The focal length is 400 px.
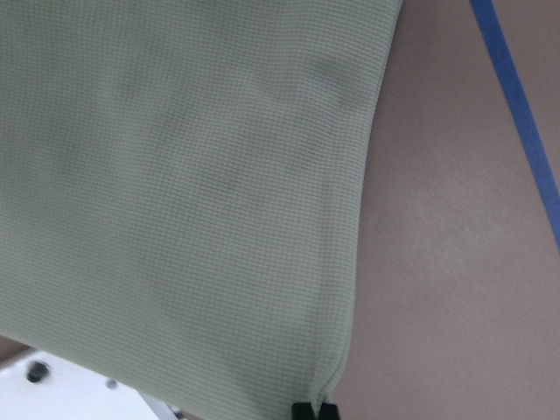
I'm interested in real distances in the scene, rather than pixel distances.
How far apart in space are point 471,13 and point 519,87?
0.05 metres

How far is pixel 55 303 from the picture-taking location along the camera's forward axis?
0.19 metres

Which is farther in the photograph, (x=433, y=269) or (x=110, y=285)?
(x=433, y=269)

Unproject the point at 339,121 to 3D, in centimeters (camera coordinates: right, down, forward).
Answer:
(2.9, -4.3, 19.8)

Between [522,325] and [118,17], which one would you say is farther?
[522,325]

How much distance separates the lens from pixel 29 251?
0.20 metres

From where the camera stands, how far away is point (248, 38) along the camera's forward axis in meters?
0.20

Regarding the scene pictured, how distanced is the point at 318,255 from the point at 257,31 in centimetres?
11.5

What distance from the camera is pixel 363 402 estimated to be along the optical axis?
0.862 feet

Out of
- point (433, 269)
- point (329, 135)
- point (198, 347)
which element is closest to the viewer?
point (198, 347)

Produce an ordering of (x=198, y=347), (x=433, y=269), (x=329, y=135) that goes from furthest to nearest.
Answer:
(x=433, y=269) → (x=329, y=135) → (x=198, y=347)

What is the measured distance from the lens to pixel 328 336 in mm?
170

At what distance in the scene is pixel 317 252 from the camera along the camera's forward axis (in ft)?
0.60

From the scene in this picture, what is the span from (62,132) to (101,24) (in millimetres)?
58

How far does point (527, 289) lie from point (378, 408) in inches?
4.71

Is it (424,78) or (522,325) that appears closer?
(424,78)

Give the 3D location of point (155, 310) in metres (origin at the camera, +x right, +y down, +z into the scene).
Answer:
(-0.057, 0.046, 0.184)

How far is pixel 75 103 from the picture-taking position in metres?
0.21

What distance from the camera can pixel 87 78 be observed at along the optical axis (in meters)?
0.21

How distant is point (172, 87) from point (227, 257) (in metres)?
0.09

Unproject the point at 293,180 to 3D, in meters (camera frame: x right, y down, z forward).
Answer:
(0.006, -0.013, 0.194)

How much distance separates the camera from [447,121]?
0.714 ft

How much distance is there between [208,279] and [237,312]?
0.02 metres
